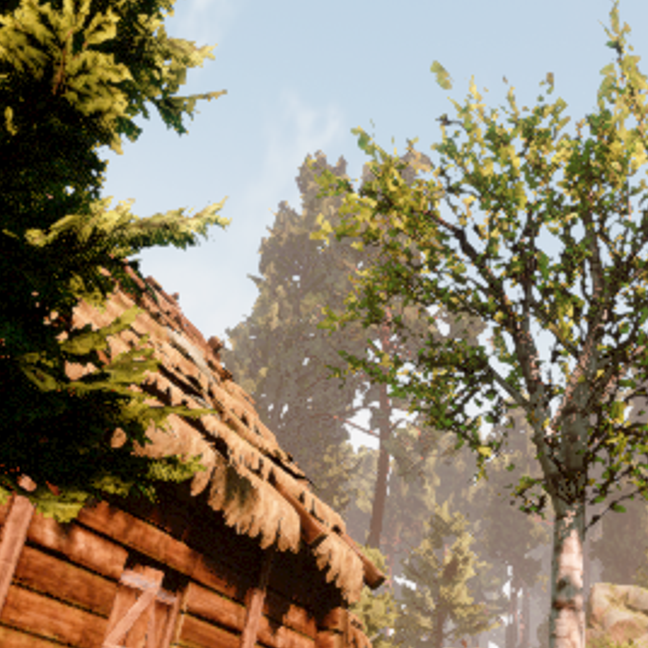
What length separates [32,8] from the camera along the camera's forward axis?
2338 millimetres

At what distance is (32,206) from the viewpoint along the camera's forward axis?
2.75 m

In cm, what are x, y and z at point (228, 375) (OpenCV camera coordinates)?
(-183, 102, 1420)

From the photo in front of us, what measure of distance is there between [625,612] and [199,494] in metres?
45.5

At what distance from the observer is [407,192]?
15.3 metres

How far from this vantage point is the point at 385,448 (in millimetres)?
74369

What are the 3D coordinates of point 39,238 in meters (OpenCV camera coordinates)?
(-0.90, -0.26, 2.38)

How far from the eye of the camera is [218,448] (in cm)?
879

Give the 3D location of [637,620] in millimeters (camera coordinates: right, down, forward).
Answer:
(18356, 17881, 46517)

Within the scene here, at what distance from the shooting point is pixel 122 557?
24.7 ft

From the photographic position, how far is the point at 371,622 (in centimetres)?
4337

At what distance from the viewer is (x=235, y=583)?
9187 mm

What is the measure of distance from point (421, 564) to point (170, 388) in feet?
212

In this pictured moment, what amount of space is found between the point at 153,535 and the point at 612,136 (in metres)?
15.3

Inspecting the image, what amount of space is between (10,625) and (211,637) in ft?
9.89

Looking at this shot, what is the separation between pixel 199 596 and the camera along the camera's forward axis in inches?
337

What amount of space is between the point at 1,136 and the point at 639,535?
87.5 meters

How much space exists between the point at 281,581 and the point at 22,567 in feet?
14.5
